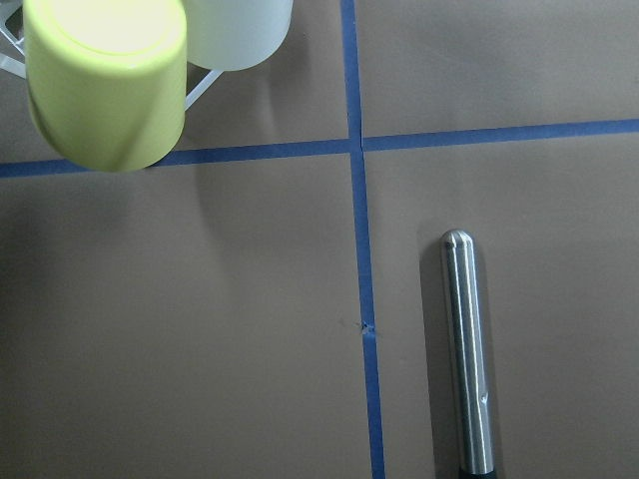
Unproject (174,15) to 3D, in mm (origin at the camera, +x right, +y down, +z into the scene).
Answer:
(-57, -88, 181)

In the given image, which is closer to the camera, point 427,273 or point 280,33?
point 280,33

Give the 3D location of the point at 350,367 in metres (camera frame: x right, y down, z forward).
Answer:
(0.023, 0.092, 0.339)

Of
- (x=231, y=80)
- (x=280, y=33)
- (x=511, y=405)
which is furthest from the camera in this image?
(x=511, y=405)

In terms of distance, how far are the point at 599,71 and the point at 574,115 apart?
3.5 centimetres

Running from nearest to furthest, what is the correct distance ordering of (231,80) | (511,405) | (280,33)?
(280,33), (231,80), (511,405)

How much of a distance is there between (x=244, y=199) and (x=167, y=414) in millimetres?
166

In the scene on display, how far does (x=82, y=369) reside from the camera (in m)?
0.332

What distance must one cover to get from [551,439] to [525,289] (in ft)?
0.382

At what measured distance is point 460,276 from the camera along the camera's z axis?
321 millimetres

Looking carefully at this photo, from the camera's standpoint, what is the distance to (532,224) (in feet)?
1.100

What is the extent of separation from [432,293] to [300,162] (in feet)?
0.441

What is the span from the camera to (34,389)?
331 millimetres

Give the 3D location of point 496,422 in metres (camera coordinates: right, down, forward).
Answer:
(0.132, 0.134, 0.345)

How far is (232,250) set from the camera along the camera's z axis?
0.329 m

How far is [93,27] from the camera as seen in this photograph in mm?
169

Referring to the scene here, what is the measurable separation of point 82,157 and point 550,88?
11.99 inches

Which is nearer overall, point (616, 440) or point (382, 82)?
point (382, 82)

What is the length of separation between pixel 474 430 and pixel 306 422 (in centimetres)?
12.0

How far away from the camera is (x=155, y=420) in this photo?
0.336 metres

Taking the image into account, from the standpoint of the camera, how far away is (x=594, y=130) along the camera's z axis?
1.089 ft

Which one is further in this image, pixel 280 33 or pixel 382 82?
pixel 382 82

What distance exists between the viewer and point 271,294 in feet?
1.091
